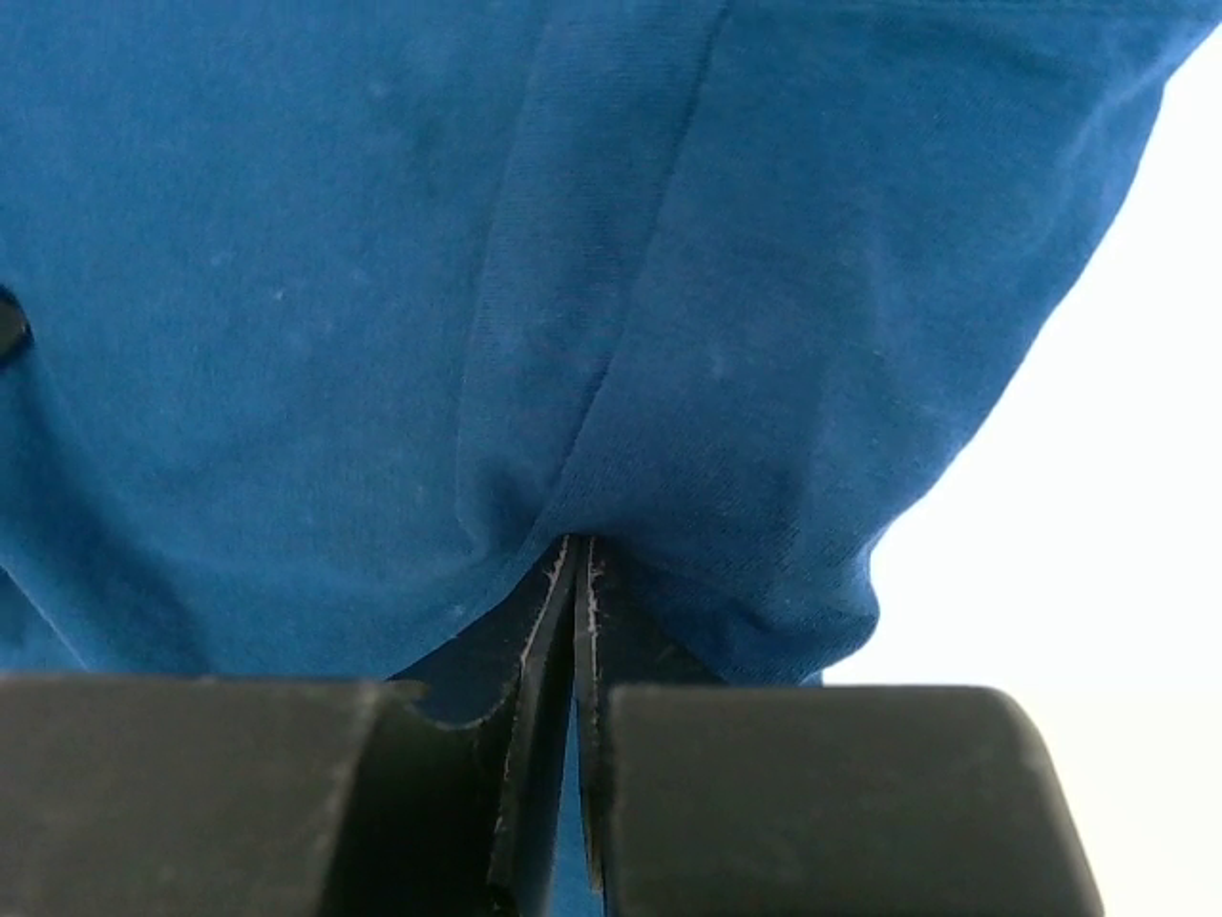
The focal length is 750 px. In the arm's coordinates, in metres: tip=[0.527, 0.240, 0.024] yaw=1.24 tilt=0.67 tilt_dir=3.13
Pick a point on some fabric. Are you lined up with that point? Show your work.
Fabric: at (573, 287)
Going straight down, the gripper lands at: (579, 553)
Error right in the image ≈ 0.002 m
Error up in the image ≈ 0.052 m
Image right, in the arm's axes = (cos(yaw), sin(yaw)) = (cos(1.24), sin(1.24)) = (0.325, 0.946)
Image up, in the arm's axes = (-sin(yaw), cos(yaw)) = (-0.946, 0.325)
Move = error right * image right + error up * image up = 0.002 * (0.325, 0.946) + 0.052 * (-0.946, 0.325) = (-0.049, 0.019) m
Goal = tip + move = (0.527, 0.240) + (-0.049, 0.019) = (0.478, 0.259) m
Distance to move = sqrt((-0.049)^2 + 0.019^2) = 0.053 m
Lined up (within 0.02 m)? 0.053 >= 0.02, so no
